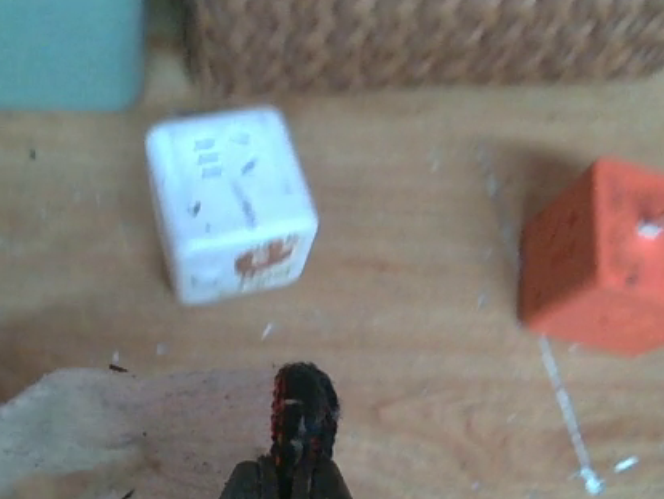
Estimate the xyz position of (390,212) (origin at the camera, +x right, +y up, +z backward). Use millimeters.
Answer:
(28, 18, -309)

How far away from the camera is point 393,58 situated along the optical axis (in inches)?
12.27

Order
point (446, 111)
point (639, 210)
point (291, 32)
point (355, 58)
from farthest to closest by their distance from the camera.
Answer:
point (446, 111)
point (355, 58)
point (291, 32)
point (639, 210)

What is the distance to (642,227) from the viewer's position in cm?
25.6

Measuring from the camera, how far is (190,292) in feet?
0.828

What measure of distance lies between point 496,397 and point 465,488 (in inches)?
1.68

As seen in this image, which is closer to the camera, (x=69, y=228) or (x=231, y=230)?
(x=231, y=230)

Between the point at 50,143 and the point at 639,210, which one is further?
the point at 50,143

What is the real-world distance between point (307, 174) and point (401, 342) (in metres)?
0.094

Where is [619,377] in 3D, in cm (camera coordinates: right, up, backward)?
(13.1, -5.9, -29.2)

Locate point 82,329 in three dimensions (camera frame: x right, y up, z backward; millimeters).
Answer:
(-104, -33, -253)

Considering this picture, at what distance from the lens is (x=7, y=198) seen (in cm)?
27.3

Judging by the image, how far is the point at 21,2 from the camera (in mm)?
222

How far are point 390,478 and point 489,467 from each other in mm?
43

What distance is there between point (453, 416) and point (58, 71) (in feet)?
0.736

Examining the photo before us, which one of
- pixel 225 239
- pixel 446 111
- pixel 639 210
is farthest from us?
pixel 446 111

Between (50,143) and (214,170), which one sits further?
(50,143)

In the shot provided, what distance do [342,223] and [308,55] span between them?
0.081 m

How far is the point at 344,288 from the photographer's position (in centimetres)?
28.6

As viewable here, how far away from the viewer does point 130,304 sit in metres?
0.262

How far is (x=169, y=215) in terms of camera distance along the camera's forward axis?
0.224 meters

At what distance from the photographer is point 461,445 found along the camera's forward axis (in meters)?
0.263

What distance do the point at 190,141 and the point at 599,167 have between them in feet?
0.544
